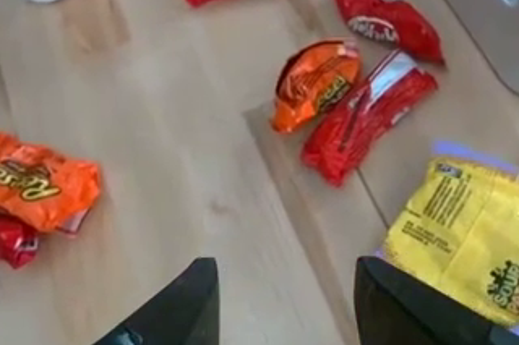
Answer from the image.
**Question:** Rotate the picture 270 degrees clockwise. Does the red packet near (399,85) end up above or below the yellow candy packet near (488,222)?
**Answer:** below

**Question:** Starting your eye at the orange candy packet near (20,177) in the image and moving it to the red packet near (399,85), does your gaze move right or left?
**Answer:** right

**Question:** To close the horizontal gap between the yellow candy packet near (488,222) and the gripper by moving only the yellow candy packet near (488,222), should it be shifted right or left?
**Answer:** left

